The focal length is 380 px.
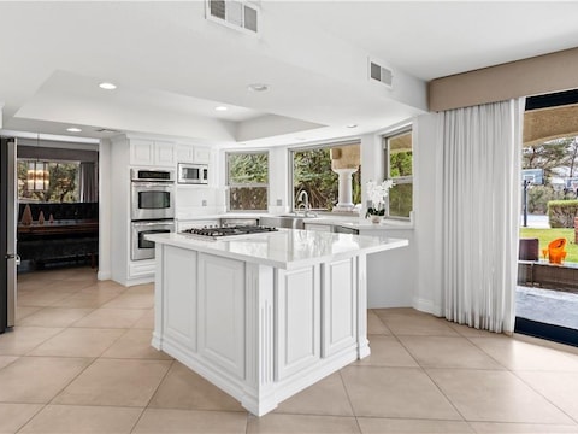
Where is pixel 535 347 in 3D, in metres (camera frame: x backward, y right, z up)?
(-3.27, 1.97, -1.06)

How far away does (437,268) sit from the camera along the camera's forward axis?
4005mm

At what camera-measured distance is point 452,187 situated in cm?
385

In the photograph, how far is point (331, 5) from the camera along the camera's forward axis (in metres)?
2.37

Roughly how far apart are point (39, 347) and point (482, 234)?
393 centimetres

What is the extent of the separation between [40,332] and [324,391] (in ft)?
8.43

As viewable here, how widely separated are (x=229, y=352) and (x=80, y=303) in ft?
8.97

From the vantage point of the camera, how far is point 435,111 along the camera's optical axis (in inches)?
156

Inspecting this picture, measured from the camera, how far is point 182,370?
2586 millimetres

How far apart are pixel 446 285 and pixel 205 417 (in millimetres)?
2780

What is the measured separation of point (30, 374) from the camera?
7.97 ft

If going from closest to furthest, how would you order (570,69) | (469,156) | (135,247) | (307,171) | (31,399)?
(31,399) → (570,69) → (469,156) → (135,247) → (307,171)

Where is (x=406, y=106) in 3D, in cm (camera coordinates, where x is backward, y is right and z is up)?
(-371, 110, 104)

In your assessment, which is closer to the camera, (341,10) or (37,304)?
(341,10)

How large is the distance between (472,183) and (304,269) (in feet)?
7.07

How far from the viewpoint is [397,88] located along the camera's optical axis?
3.55m

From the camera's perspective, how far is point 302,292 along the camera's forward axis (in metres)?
2.42

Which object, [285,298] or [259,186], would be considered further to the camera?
[259,186]

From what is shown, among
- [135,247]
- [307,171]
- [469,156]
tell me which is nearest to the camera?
[469,156]

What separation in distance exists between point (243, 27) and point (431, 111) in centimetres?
246

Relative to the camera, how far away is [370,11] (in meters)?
2.46

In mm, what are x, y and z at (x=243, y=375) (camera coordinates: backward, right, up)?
(-2239, -272, -937)

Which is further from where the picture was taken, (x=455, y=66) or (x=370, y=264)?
(x=370, y=264)
